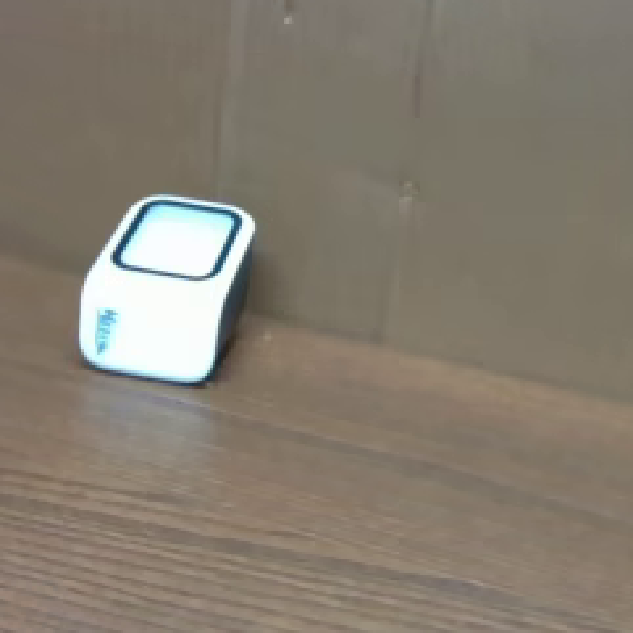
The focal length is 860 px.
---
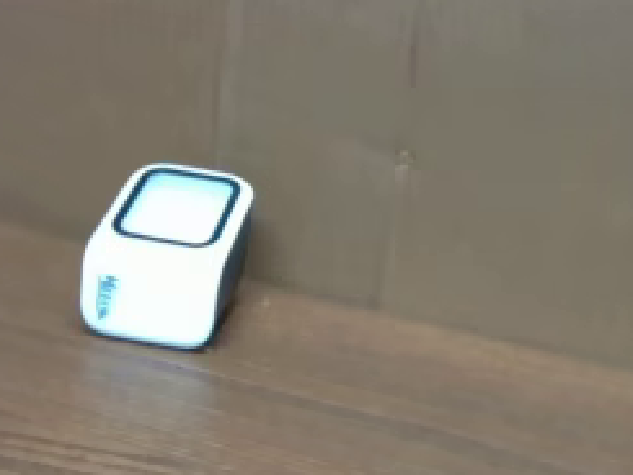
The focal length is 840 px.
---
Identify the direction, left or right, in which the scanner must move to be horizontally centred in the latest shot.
Right.

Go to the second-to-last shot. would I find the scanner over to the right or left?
Left.

